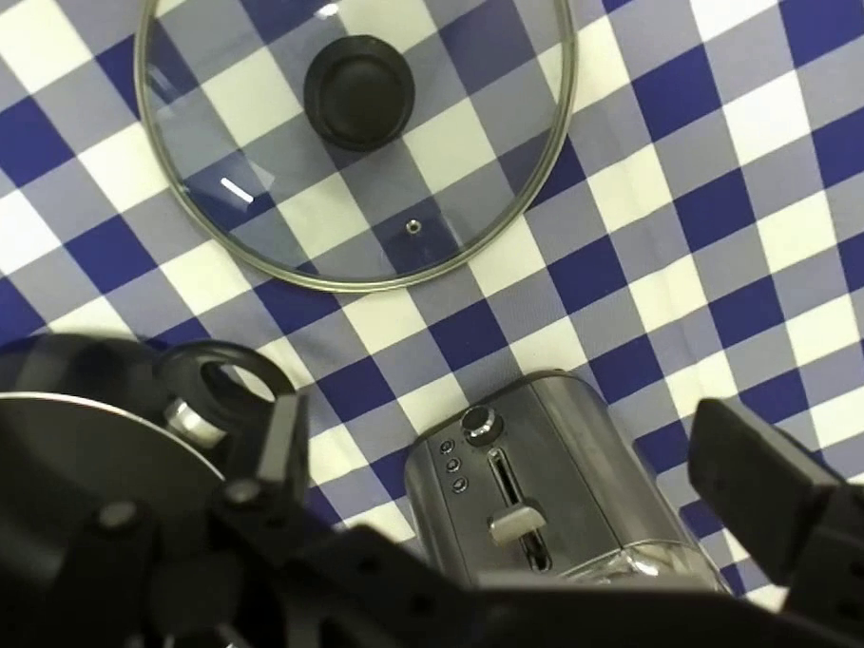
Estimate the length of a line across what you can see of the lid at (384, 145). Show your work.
True span ≈ 25.0 cm
Opposite edges: (152, 145), (561, 145)
Span in pixels = 561 - 152 = 409 px
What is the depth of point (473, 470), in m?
0.452
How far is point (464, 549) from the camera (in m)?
0.415
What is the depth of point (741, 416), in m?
0.145
